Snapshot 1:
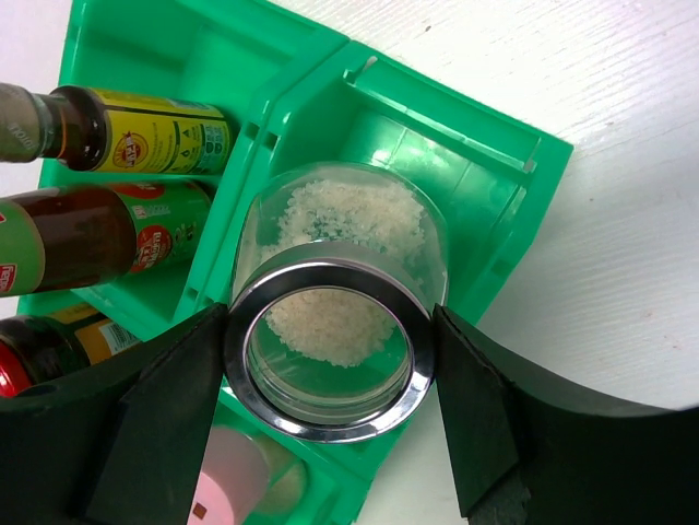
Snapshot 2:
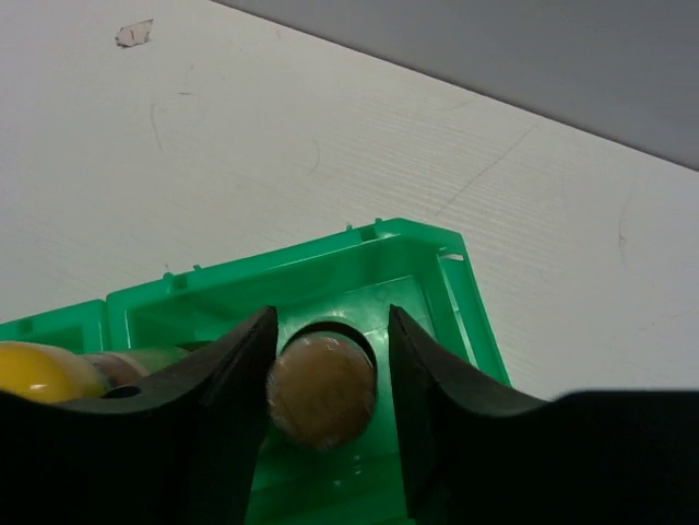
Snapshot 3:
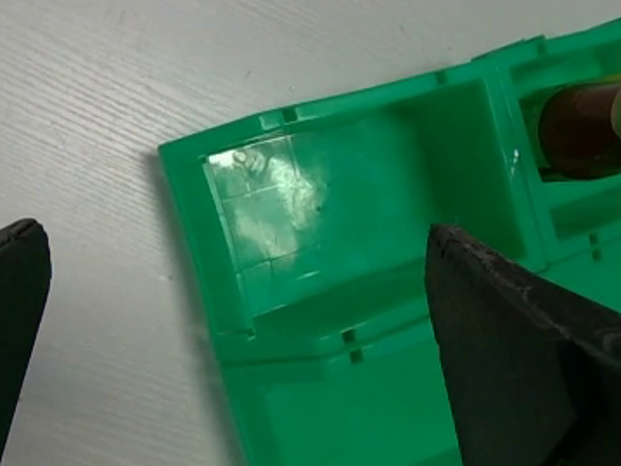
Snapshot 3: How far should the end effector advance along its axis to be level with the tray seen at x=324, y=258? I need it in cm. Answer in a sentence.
I'd say 13.2 cm.
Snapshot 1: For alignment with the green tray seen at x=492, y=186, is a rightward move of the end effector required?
yes
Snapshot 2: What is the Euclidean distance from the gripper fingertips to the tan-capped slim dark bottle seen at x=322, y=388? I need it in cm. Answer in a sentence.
The tan-capped slim dark bottle seen at x=322, y=388 is 4.6 cm away.
